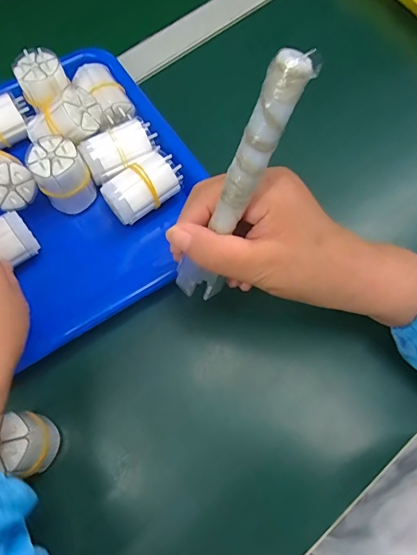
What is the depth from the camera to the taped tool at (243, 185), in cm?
22.3
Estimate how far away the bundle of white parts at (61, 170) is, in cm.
34.4
